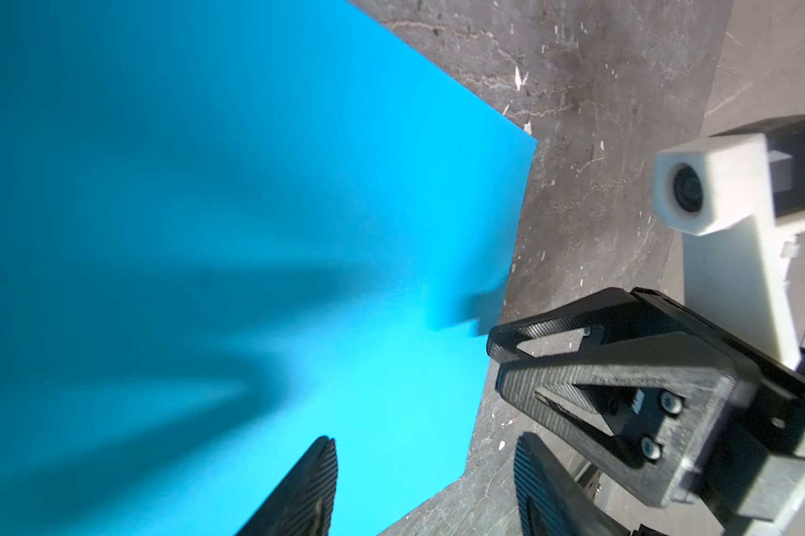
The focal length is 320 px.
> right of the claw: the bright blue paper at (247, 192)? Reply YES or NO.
NO.
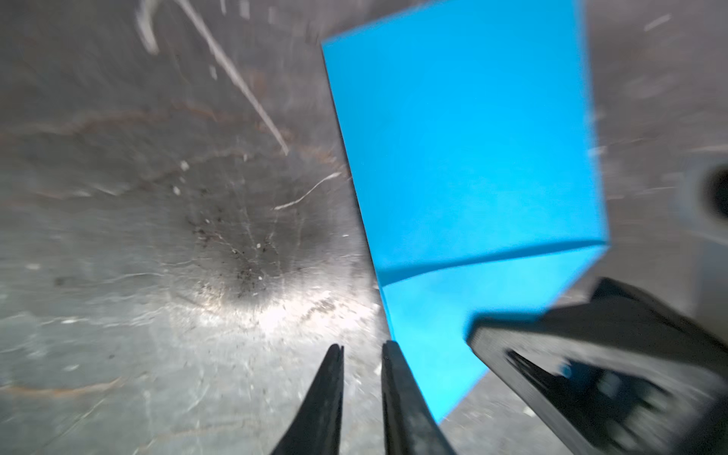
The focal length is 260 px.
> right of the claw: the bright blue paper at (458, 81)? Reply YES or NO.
YES.
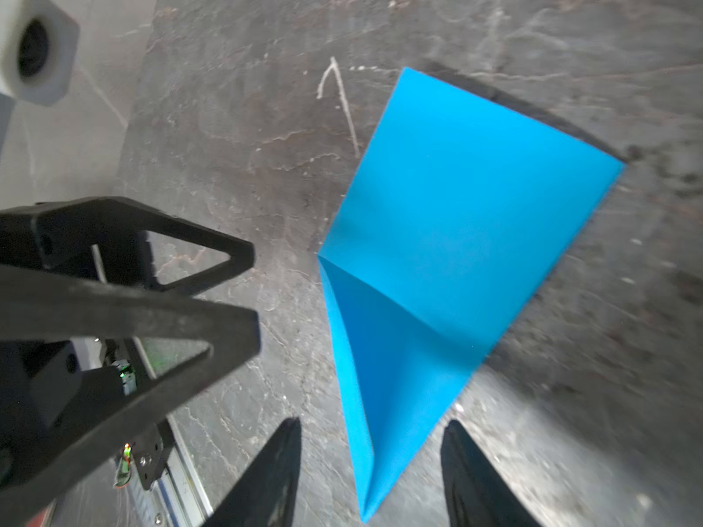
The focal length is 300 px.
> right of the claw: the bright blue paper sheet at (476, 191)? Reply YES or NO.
YES.
